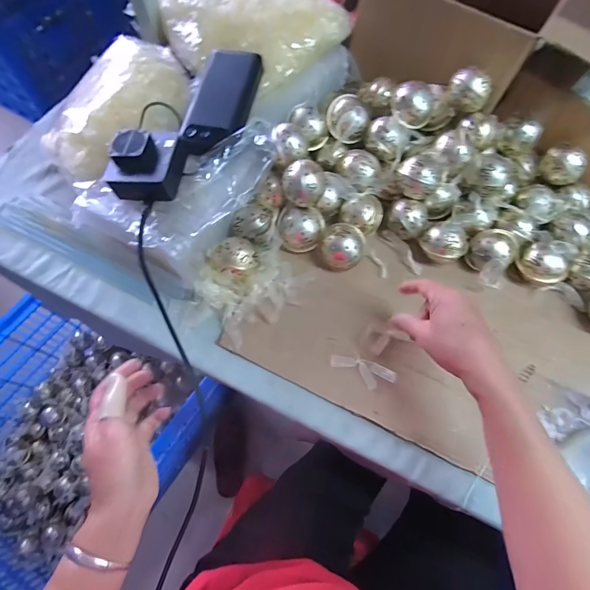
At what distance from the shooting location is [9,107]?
66.82 inches

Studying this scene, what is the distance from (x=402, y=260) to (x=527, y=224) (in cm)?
16.4

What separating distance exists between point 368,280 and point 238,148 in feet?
0.77

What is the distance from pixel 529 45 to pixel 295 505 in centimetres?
68.7

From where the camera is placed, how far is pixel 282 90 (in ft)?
1.74

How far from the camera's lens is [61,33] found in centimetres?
147.7

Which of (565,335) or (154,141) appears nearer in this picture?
(154,141)

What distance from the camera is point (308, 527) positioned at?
1.736 ft

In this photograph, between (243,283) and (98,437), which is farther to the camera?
(243,283)

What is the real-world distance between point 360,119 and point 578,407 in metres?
0.45

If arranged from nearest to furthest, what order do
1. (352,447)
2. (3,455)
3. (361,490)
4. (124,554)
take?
(124,554)
(352,447)
(361,490)
(3,455)

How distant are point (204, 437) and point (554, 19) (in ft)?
3.76

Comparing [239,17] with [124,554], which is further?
[239,17]

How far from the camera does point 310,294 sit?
18.47 inches

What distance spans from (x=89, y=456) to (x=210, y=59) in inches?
19.55

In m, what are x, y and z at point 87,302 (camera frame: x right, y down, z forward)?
(-0.263, 0.010, 0.462)

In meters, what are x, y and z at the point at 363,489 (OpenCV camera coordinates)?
(0.104, 0.295, 0.551)

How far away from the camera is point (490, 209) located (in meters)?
0.48

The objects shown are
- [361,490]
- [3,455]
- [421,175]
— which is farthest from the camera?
[3,455]

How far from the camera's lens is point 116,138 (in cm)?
40.5

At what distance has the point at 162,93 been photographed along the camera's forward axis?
1.549 ft

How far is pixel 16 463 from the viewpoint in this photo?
97.3cm

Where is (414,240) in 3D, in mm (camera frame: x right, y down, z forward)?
(167, -77, 510)
